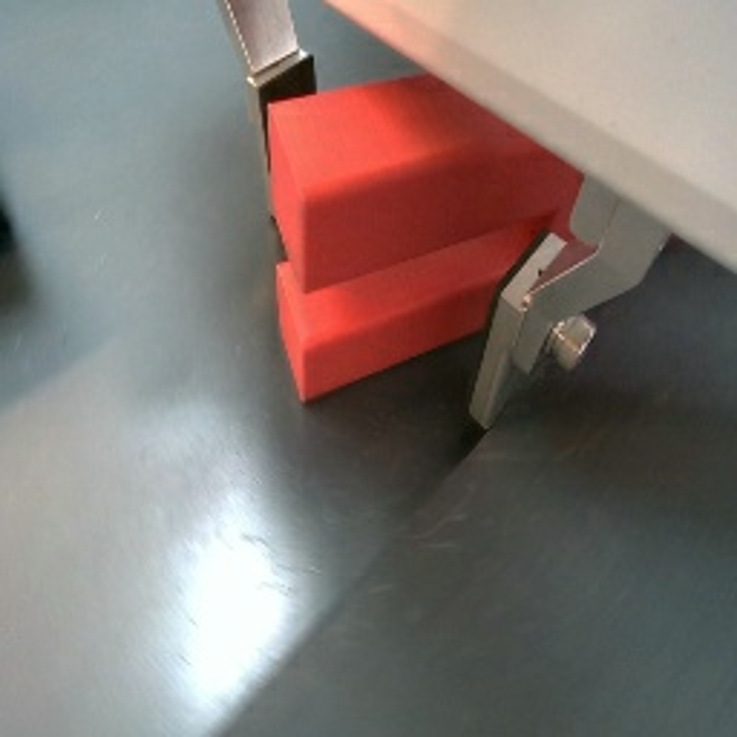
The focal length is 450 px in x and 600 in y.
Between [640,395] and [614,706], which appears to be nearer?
[614,706]

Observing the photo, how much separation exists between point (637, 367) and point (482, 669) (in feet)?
0.295

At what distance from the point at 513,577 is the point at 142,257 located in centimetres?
14.1

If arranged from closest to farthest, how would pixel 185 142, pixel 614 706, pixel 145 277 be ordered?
pixel 614 706
pixel 145 277
pixel 185 142

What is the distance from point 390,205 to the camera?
10.2 centimetres

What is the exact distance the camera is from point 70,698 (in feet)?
0.344

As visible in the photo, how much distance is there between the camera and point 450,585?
115 mm

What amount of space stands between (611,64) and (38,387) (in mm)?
155

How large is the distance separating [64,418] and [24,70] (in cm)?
13.2

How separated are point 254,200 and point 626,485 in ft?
0.476

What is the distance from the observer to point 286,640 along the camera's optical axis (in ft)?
0.375

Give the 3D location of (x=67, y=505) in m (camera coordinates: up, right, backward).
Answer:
(-0.028, -0.080, -0.122)

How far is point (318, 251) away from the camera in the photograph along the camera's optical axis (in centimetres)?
10.4

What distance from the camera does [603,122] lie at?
2.53 inches

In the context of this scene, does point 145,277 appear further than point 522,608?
Yes

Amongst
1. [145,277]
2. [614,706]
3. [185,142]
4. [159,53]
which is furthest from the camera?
[159,53]

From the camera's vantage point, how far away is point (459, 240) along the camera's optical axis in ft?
0.400

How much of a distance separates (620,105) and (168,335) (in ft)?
0.428

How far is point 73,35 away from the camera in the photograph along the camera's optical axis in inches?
7.90

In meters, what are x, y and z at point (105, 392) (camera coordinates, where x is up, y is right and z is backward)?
(-0.006, -0.077, -0.136)

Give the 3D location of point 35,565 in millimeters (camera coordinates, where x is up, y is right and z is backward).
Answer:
(-38, -84, -115)

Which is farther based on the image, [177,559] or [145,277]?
[145,277]

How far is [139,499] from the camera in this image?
0.407ft
